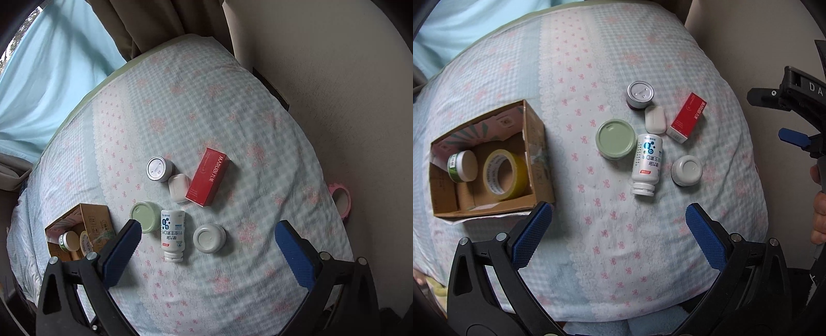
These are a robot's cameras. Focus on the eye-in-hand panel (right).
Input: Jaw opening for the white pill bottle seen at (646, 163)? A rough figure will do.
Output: Approximately 5 centimetres.
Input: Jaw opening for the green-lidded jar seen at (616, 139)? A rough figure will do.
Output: Approximately 7 centimetres.
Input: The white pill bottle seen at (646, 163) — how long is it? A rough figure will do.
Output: Approximately 11 centimetres.
